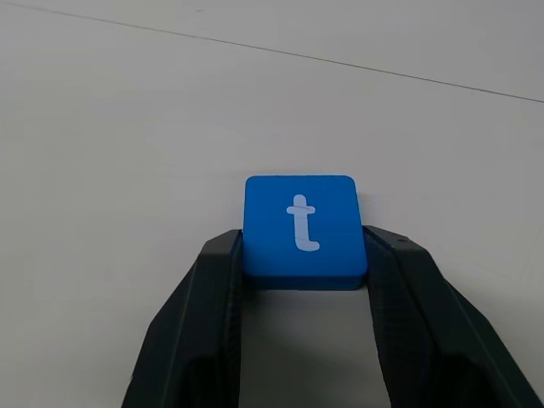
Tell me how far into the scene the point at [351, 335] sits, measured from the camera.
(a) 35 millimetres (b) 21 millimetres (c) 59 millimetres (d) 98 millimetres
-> d
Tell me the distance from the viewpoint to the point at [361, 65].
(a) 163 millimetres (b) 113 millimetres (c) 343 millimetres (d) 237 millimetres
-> a
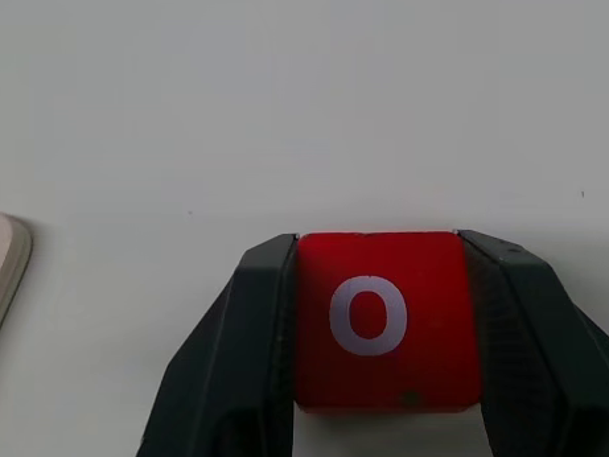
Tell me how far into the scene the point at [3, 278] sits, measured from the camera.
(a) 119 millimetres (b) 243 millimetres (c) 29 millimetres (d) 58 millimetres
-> a
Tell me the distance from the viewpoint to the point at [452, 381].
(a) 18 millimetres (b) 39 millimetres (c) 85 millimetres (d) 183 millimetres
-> c
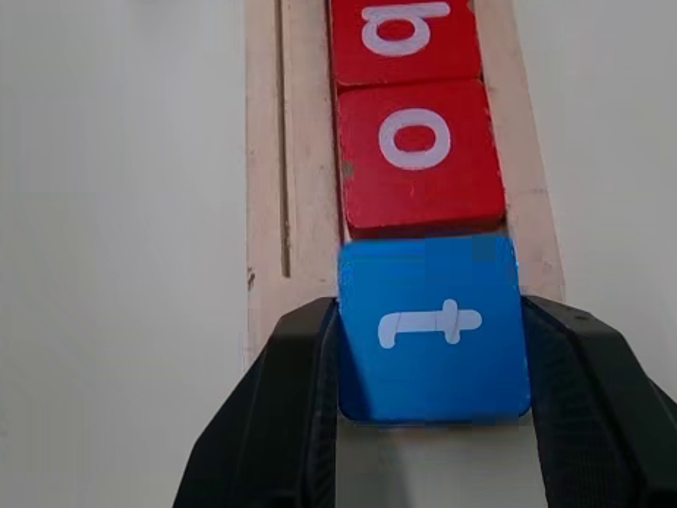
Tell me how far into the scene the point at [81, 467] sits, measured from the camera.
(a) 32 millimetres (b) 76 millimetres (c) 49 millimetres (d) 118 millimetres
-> d
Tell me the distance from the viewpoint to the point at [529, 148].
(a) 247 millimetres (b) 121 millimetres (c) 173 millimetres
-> b
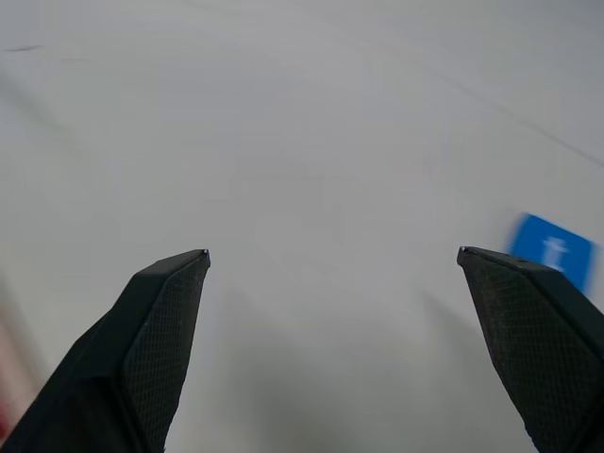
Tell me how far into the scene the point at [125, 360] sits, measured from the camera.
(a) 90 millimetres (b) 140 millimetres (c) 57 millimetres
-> c
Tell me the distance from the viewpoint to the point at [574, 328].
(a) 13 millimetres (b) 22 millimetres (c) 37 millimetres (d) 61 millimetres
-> d
